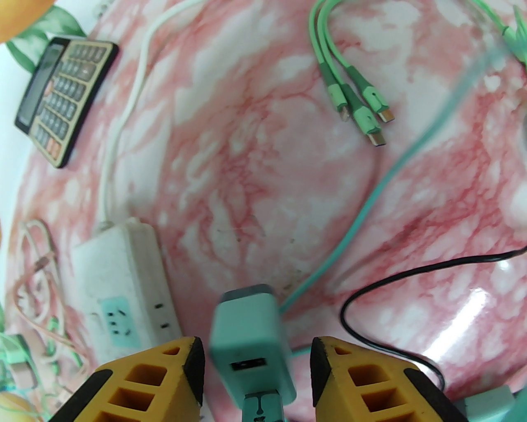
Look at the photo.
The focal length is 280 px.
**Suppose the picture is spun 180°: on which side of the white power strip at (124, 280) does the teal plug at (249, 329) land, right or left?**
left

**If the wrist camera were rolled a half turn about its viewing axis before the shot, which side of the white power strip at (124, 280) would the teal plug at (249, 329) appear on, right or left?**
left

